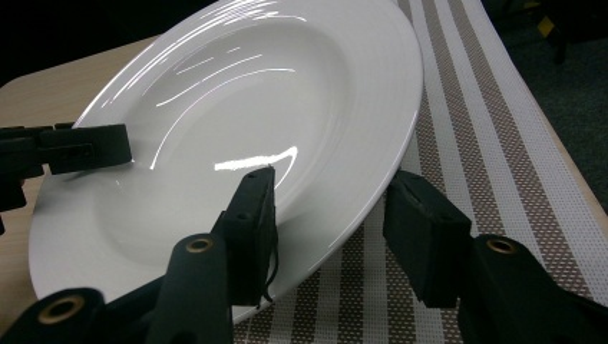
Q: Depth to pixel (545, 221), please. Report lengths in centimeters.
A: 14.8 cm.
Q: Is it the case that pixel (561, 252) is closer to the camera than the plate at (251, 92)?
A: Yes.
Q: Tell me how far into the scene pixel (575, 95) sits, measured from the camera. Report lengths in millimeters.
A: 998 mm.
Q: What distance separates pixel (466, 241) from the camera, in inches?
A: 2.7 in.
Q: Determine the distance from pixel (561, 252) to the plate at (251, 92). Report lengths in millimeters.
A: 177 mm.
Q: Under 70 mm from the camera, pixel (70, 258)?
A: No.
